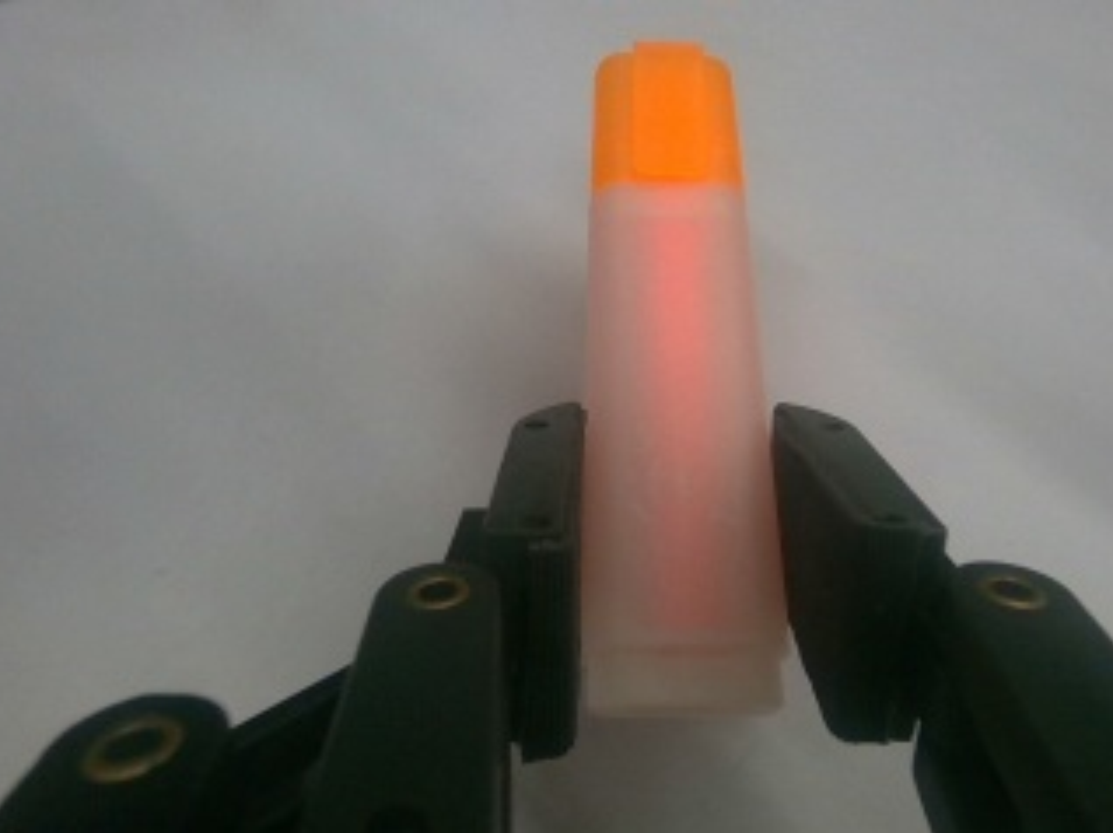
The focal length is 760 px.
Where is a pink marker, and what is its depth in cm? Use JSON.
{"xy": [677, 435], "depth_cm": 8.9}
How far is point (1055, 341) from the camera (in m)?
0.176
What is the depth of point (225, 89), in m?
0.215
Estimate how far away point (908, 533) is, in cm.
6.9
